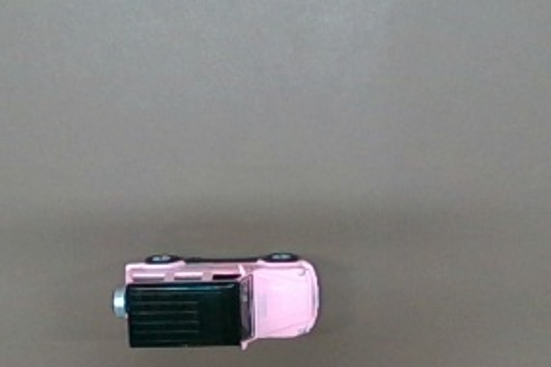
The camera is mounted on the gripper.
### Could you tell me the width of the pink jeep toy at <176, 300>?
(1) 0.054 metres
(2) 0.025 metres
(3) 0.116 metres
(1)

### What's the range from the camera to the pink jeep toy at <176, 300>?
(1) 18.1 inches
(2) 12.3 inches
(1)

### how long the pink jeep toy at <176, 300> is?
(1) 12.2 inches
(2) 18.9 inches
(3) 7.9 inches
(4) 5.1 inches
(4)

